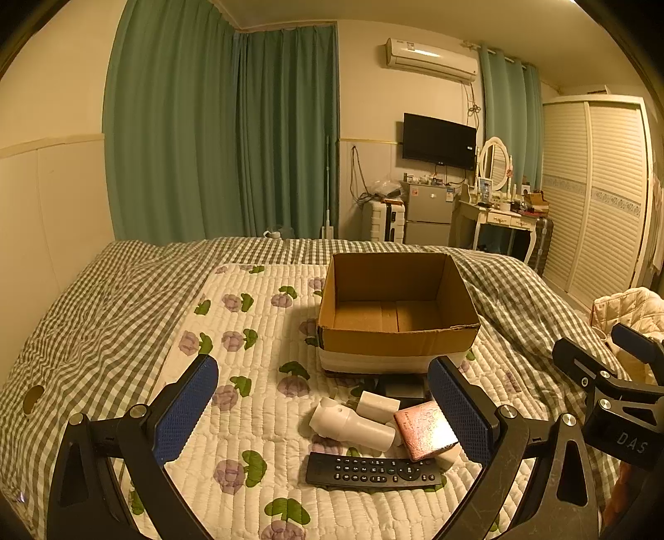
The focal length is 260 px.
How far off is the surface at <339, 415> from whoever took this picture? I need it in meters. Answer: 0.26 metres
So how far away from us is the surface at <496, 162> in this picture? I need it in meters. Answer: 1.80 metres
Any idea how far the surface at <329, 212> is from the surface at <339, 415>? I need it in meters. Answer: 2.20 metres
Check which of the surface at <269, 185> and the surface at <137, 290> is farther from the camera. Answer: the surface at <269, 185>
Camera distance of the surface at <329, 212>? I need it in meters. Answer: 2.31 metres
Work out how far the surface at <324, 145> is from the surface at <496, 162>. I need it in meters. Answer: 1.66 metres
